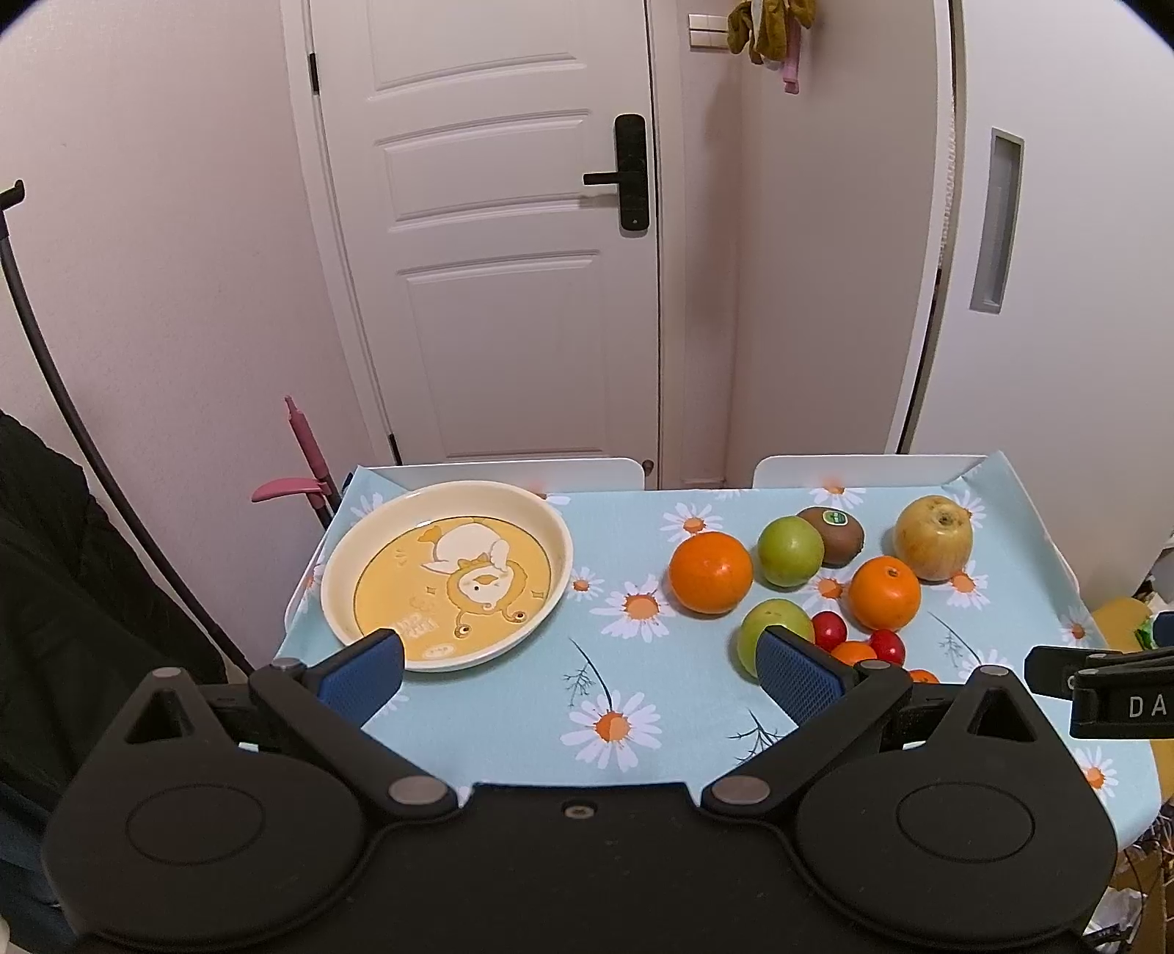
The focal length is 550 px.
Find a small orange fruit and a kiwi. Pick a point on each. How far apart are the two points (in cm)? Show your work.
Small orange fruit: pixel (711, 571), depth ~ 37.9 cm
Kiwi: pixel (841, 531), depth ~ 41.1 cm
Difference in the image plane ~ 12.4 cm
Depth difference = 41.1 - 37.9 = 3.2 cm
Total distance = sqrt(difference in the image plane**2 + depth difference**2) = sqrt(12.4**2 + 3.2**2) = 12.8 cm
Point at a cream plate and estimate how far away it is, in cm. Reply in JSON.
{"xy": [462, 564], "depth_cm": 45.1}
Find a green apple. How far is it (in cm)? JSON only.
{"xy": [789, 544], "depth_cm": 39.2}
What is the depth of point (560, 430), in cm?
151.8
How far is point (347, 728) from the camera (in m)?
0.07
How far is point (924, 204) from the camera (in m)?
0.39
